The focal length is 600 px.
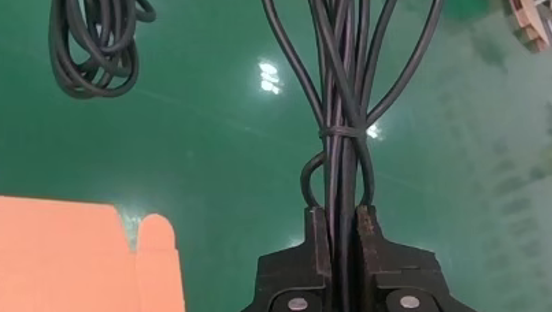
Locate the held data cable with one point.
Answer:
(91, 10)

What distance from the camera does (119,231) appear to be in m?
0.593

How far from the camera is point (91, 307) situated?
541 millimetres

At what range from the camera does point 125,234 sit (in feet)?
1.980

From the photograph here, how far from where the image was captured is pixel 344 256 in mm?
144

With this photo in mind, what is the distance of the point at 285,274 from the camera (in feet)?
0.410

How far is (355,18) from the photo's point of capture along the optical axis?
143 millimetres

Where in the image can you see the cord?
(344,23)
